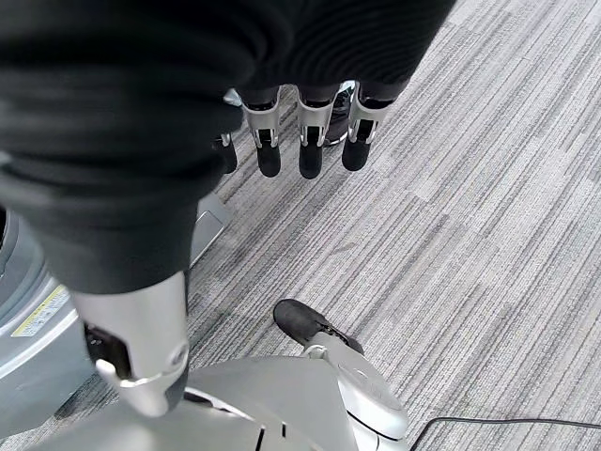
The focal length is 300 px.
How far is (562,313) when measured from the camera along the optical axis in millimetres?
541

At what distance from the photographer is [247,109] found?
12.3 centimetres

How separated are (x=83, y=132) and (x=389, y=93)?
10.5 centimetres

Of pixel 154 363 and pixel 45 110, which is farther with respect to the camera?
pixel 154 363

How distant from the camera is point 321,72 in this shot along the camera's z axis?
72 millimetres

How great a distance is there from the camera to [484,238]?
580 millimetres

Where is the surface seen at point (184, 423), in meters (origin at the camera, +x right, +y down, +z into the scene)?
(-0.037, 0.066, 0.107)

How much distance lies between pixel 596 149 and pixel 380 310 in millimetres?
556

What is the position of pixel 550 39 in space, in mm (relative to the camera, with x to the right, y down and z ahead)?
(600, -452, 656)

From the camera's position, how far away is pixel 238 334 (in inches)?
22.21

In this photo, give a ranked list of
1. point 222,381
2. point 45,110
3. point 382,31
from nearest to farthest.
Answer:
point 45,110, point 382,31, point 222,381

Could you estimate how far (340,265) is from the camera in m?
0.58

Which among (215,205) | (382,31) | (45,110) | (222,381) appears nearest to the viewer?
(45,110)

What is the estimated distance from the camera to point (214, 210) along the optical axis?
531 mm

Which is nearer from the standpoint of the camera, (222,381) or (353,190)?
(222,381)

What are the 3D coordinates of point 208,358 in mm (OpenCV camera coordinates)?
(-145, 224, 559)

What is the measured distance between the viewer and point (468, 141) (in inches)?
24.61

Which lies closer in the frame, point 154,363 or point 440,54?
point 154,363

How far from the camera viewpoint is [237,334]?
56.4 cm

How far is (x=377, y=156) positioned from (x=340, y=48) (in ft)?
2.01

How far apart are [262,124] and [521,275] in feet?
2.07

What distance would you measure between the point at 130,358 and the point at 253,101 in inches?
3.78

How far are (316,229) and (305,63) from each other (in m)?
0.54
